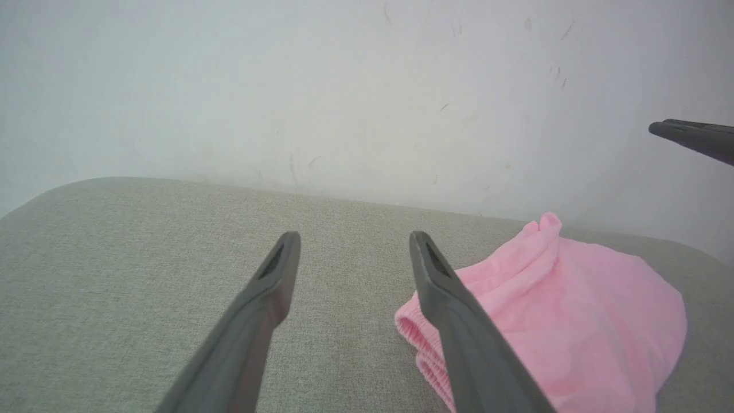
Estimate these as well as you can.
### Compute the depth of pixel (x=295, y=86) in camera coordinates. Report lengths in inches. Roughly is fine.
I'd estimate 17in.

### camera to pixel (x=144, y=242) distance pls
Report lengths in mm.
Roughly 262mm from the viewpoint.

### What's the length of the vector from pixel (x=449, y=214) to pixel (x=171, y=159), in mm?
I'd say 484mm.

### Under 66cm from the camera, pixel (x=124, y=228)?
Yes.

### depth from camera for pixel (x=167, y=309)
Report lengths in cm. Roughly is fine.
Roughly 21cm from the viewpoint.

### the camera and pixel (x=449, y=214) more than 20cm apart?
Yes.

